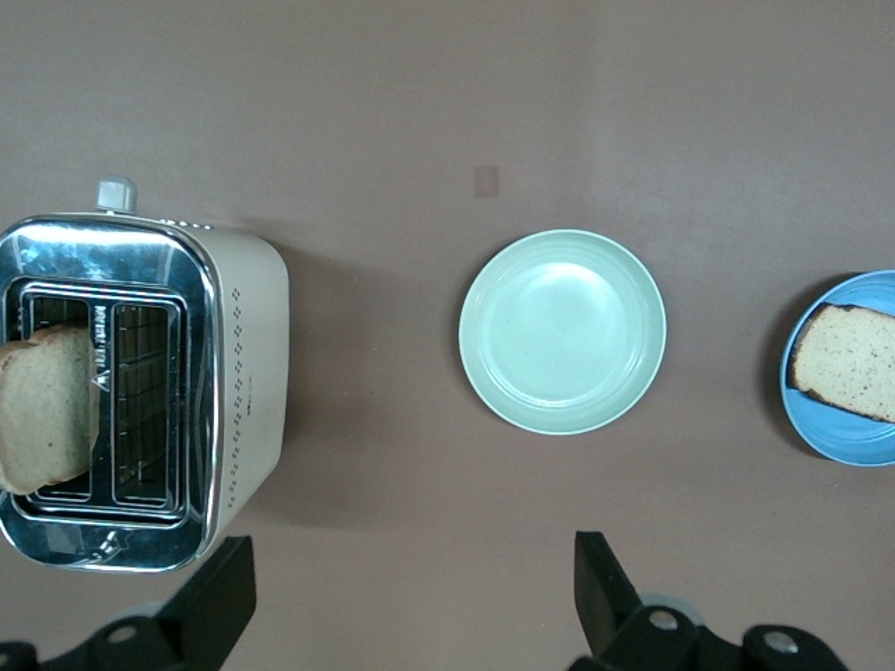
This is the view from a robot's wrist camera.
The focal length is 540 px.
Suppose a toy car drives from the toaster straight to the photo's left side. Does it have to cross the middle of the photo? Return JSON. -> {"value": "no"}
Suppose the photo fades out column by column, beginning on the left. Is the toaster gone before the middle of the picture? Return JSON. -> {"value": "yes"}
